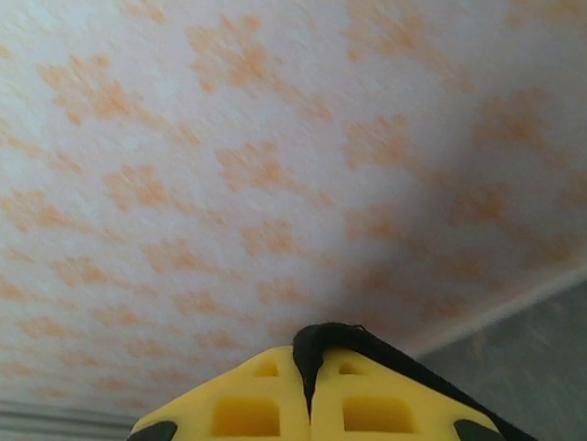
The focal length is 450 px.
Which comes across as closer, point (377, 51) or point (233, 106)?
point (377, 51)

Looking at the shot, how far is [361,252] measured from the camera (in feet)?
1.417

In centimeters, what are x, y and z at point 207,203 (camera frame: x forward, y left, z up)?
(37.0, 7.0, 1.4)

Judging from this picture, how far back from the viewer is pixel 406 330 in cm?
56.5

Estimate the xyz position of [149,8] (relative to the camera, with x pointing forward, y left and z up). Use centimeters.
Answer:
(24.1, 7.8, 11.5)

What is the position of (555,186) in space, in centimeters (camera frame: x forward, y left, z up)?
(36.4, -21.8, 2.8)

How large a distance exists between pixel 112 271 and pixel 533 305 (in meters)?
0.436

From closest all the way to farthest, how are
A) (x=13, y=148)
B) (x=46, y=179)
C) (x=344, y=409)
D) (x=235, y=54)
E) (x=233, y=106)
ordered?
(x=344, y=409) → (x=235, y=54) → (x=233, y=106) → (x=13, y=148) → (x=46, y=179)

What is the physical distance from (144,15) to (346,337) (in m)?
0.222

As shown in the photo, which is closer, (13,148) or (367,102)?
(367,102)

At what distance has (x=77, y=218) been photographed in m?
0.379

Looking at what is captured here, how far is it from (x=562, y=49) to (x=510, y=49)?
0.033 meters

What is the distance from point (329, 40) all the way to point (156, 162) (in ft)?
0.507

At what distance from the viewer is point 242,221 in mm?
390

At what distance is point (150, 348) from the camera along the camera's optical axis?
58.7cm

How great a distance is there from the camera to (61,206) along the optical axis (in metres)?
0.367

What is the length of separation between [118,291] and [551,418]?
17.49 inches

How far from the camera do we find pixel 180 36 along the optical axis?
0.254 metres

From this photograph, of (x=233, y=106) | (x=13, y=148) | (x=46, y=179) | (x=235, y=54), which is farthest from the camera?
(x=46, y=179)

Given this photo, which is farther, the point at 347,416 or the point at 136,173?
the point at 136,173

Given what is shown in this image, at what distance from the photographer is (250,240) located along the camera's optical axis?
412mm

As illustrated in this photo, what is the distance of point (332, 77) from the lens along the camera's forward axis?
0.279 m

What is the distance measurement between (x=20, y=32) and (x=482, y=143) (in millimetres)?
305
